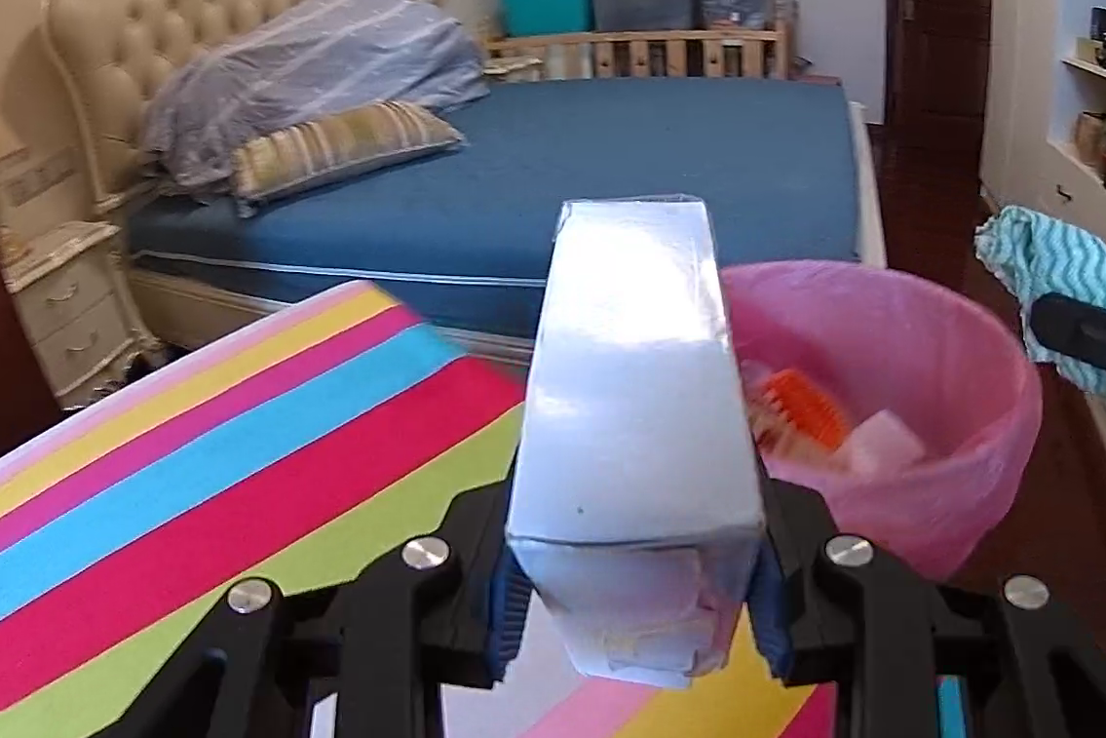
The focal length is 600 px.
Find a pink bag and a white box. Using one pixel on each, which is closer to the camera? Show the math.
Pink bag: at (885, 339), depth ≈ 42.4 cm
White box: at (636, 502), depth ≈ 7.9 cm
Depths: 7.9 < 42.4
Closer to the camera: white box
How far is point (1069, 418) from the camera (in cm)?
124.0
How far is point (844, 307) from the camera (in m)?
0.43
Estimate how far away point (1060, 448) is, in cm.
116.5
